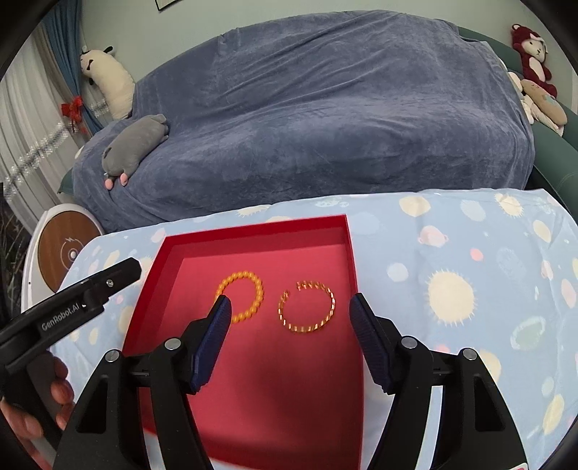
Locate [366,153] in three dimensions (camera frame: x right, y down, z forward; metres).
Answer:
(0.237, -0.282, 0.634)

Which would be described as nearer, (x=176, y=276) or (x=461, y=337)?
(x=461, y=337)

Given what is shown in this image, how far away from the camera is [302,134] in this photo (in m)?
0.649

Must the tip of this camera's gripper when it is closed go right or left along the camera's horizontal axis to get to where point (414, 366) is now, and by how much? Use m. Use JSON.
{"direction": "right", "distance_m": 0.041}

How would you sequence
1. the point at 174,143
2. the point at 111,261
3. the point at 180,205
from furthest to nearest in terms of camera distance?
the point at 174,143 → the point at 180,205 → the point at 111,261

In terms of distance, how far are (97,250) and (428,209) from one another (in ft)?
2.317

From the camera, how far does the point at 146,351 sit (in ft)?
0.675

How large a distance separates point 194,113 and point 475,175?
134.6 cm

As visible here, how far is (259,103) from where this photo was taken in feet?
2.855

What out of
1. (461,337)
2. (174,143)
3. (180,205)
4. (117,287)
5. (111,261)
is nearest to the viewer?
(117,287)

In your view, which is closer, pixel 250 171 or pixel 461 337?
pixel 461 337

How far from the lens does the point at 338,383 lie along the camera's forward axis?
167 mm

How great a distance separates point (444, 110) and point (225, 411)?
1000mm

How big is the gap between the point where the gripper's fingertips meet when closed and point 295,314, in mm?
99

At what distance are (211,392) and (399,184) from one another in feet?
2.489

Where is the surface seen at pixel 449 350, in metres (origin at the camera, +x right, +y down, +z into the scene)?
(0.151, 0.101, 0.155)

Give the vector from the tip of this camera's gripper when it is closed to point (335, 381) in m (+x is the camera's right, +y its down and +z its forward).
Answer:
(0.039, 0.086, 0.039)

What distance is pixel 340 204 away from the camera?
1.043 feet

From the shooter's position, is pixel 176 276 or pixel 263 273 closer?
pixel 263 273

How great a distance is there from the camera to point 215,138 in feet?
2.564

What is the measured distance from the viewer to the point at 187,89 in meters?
0.949

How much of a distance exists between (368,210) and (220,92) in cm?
104.1

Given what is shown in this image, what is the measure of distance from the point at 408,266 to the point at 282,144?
57.7cm

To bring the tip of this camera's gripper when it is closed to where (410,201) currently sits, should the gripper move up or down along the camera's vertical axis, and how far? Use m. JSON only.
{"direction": "up", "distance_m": 0.097}

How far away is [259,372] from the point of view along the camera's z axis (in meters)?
0.189

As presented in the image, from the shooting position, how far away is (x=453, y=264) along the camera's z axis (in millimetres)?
210

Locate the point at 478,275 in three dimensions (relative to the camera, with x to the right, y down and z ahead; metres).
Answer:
(0.219, 0.038, 0.191)
